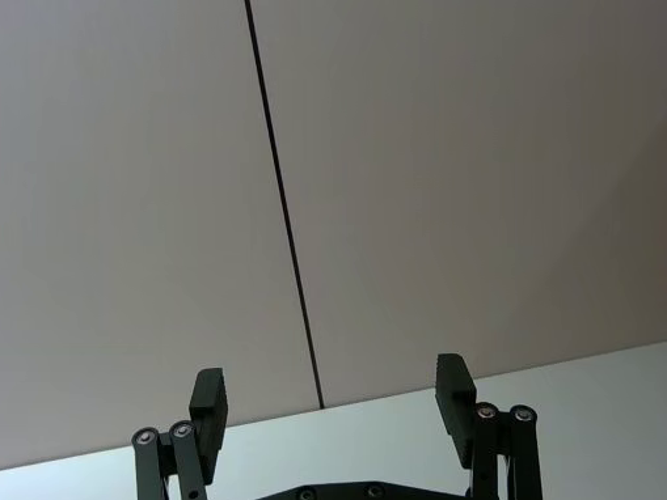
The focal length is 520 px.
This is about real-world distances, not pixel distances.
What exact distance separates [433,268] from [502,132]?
135 millimetres

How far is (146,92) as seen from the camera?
385 mm

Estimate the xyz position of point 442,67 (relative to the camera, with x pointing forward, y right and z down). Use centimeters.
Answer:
(39.9, 8.5, -14.3)

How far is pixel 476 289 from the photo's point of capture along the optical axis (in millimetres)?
495

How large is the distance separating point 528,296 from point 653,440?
152 mm

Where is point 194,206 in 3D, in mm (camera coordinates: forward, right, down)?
(430, -117, -37)

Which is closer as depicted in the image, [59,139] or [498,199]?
[59,139]

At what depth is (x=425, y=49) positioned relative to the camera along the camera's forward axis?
392 mm

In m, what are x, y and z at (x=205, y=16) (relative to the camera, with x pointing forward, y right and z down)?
(0.367, -0.094, -0.172)

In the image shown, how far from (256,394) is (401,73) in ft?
1.098

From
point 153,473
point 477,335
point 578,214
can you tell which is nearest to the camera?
point 153,473

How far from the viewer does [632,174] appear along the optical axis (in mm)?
455

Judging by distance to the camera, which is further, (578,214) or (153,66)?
(578,214)

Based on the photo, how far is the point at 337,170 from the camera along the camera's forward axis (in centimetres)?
42.9

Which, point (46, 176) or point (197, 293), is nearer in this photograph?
point (46, 176)

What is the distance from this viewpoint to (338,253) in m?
0.464

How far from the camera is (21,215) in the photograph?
1.363 ft

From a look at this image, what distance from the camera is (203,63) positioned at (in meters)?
0.381

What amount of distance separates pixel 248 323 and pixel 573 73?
1.154 ft

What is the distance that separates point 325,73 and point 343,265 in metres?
0.169

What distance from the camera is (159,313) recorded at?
0.470m

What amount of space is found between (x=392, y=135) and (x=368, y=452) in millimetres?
279

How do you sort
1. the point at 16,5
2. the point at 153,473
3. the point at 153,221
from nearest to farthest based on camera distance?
the point at 153,473 → the point at 16,5 → the point at 153,221
